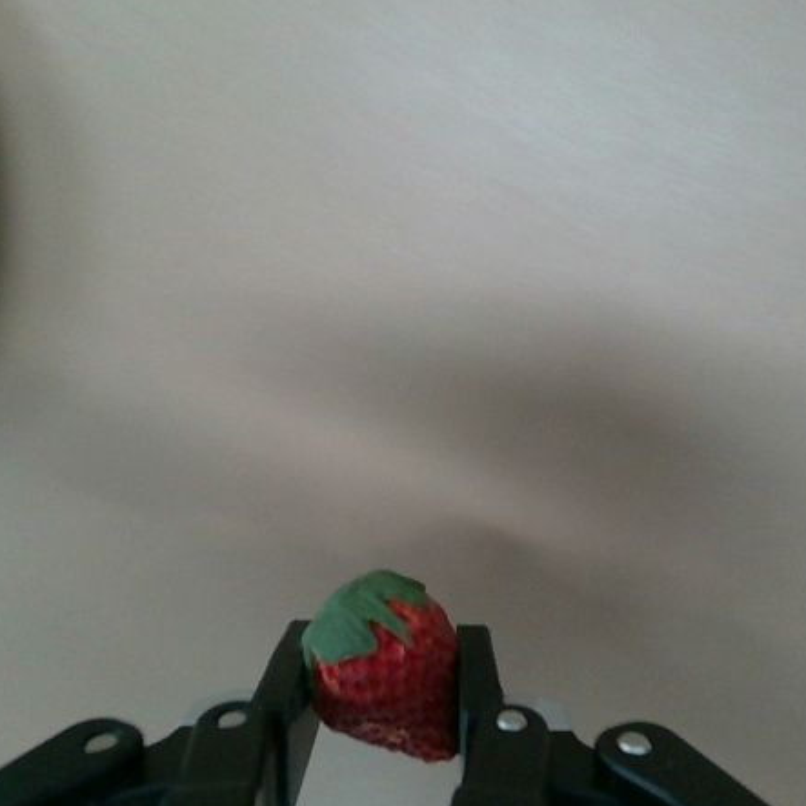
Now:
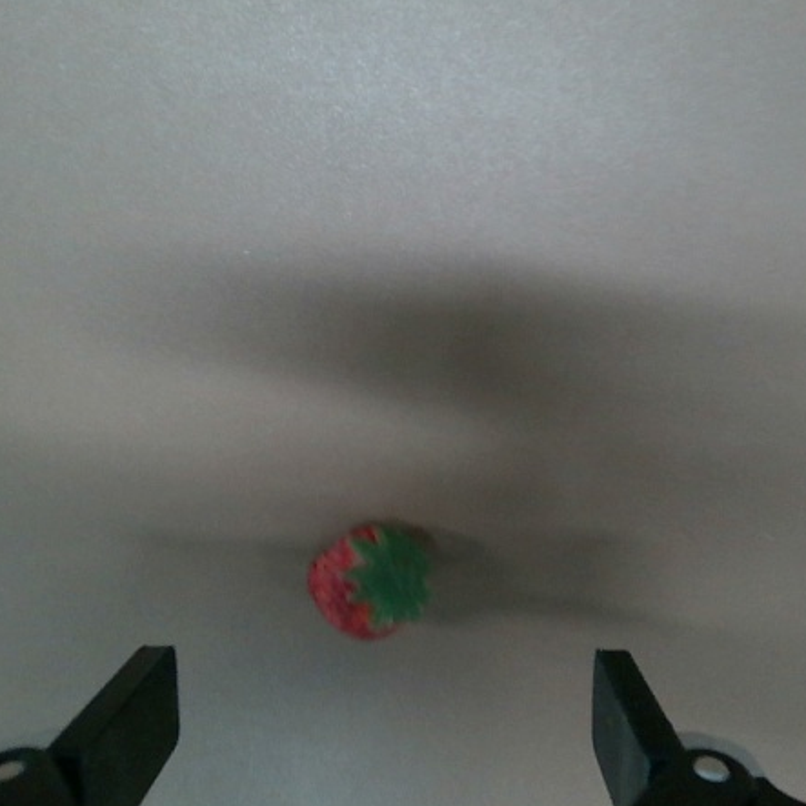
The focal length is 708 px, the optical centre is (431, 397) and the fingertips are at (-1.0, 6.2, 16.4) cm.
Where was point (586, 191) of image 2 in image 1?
[746, 234]
